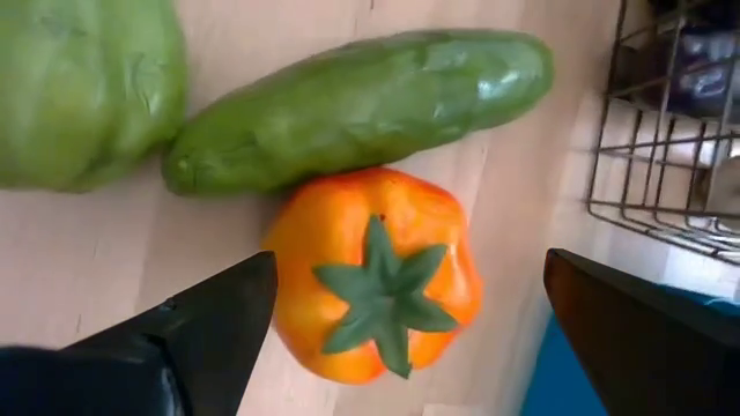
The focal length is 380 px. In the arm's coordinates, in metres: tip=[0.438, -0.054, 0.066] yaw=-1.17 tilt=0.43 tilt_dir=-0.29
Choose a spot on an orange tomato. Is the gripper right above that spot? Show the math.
Orange tomato: pixel (376, 277)
Where the gripper would land: (396, 267)
Gap right in the picture: about -0.006 m
Gap up in the picture: about -0.003 m
Picture right, in the arm's axes = (cos(yaw), sin(yaw)) = (cos(-1.17), sin(-1.17)) = (0.390, -0.921)
Picture up, in the arm's axes = (-sin(yaw), cos(yaw)) = (0.921, 0.390)
Move = gap right * picture right + gap up * picture up = -0.006 * (0.390, -0.921) + (-0.003) * (0.921, 0.390) = (-0.005, 0.004) m
New position = tip + move = (0.438, -0.054) + (-0.005, 0.004) = (0.433, -0.050) m
Distance to move = sqrt((-0.005)^2 + 0.004^2) = 0.006 m
Lined up (within 0.02 m)? 0.006 < 0.02, so yes
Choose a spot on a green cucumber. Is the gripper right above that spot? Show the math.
Green cucumber: pixel (360, 110)
Where the gripper would land: (396, 267)
Gap right in the picture: about -0.006 m
Gap up in the picture: about 0.052 m
Picture right, in the arm's axes = (cos(yaw), sin(yaw)) = (cos(-1.17), sin(-1.17)) = (0.390, -0.921)
Picture up, in the arm's axes = (-sin(yaw), cos(yaw)) = (0.921, 0.390)
Move = gap right * picture right + gap up * picture up = -0.006 * (0.390, -0.921) + 0.052 * (0.921, 0.390) = (0.046, 0.026) m
New position = tip + move = (0.438, -0.054) + (0.046, 0.026) = (0.484, -0.028) m
Distance to move = sqrt(0.046^2 + 0.026^2) = 0.053 m
Lined up (within 0.02 m)? 0.053 >= 0.02, so no
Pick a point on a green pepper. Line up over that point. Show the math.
Green pepper: pixel (81, 86)
Where the gripper would land: (396, 267)
Gap right in the picture: about -0.085 m
Gap up in the picture: about 0.050 m
Picture right, in the arm's axes = (cos(yaw), sin(yaw)) = (cos(-1.17), sin(-1.17)) = (0.390, -0.921)
Picture up, in the arm's axes = (-sin(yaw), cos(yaw)) = (0.921, 0.390)
Move = gap right * picture right + gap up * picture up = -0.085 * (0.390, -0.921) + 0.050 * (0.921, 0.390) = (0.013, 0.098) m
New position = tip + move = (0.438, -0.054) + (0.013, 0.098) = (0.451, 0.044) m
Distance to move = sqrt(0.013^2 + 0.098^2) = 0.099 m
Lined up before moving (within 0.02 m)? 0.099 >= 0.02, so no
